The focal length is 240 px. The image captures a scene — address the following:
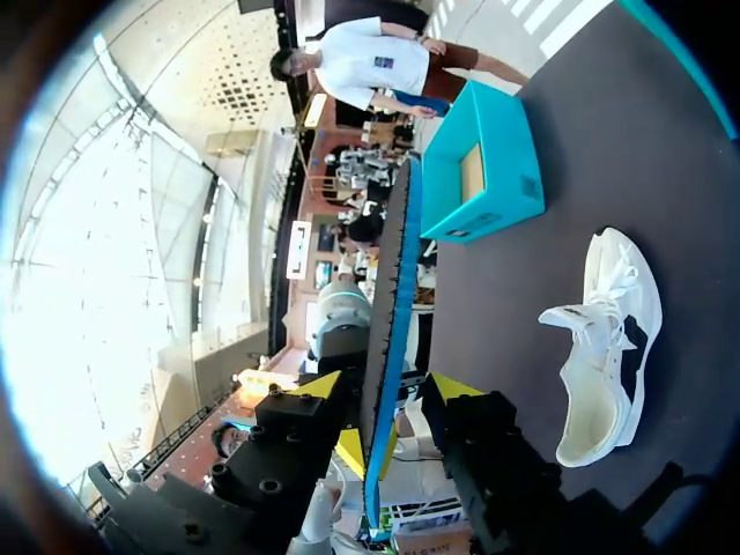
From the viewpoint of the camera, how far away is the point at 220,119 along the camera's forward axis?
4.281 meters

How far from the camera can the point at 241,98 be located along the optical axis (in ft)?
12.968

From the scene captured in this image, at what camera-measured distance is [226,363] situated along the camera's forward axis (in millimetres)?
5191

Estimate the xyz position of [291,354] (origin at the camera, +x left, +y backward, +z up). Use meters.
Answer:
(2.792, -6.654, -2.075)

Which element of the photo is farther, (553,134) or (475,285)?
(475,285)

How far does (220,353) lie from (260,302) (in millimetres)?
2027

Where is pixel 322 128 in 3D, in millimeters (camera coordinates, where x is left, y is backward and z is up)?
(1852, -5844, 4505)

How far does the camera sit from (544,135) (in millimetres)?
344

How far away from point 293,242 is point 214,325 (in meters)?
3.257

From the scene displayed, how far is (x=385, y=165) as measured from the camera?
4188 mm

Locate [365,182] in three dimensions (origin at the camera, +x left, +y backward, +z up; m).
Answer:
(0.391, -4.455, 1.999)

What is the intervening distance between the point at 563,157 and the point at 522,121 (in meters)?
0.143

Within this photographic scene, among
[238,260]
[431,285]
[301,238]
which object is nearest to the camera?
[431,285]

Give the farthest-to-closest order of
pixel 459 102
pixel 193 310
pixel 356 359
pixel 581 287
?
pixel 193 310, pixel 459 102, pixel 581 287, pixel 356 359

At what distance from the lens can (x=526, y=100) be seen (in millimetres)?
367

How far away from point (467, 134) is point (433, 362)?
0.806 m

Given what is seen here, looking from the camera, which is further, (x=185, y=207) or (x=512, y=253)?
(x=185, y=207)

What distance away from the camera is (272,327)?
6.884m

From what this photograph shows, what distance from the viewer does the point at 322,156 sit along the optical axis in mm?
6235

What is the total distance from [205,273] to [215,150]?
3270mm

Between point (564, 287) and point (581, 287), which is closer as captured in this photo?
point (581, 287)

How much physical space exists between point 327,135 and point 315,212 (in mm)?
2373

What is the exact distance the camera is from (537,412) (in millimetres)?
340
